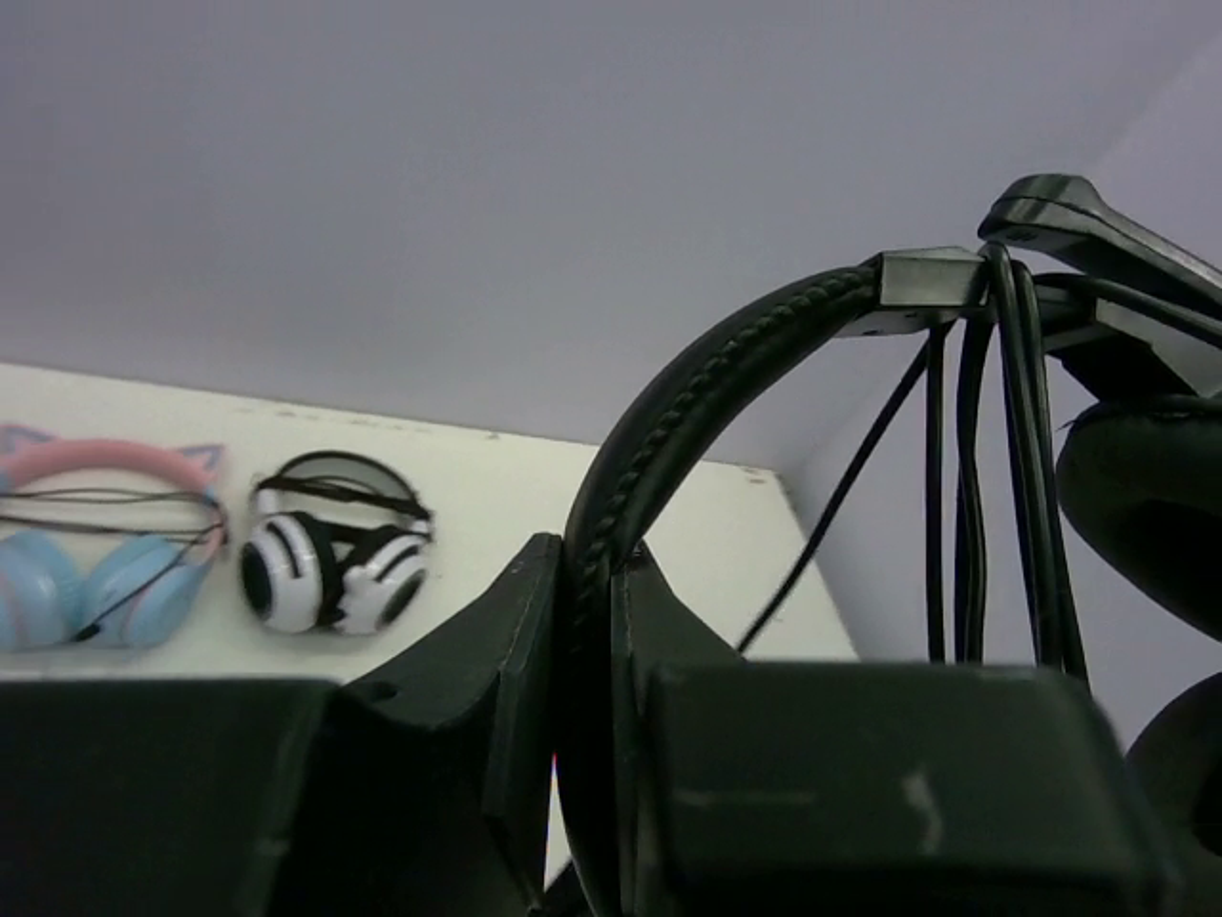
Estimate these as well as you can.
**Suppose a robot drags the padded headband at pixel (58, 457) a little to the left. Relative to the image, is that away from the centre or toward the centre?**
Away from the centre

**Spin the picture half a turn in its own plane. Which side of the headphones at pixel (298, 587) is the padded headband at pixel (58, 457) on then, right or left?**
Right

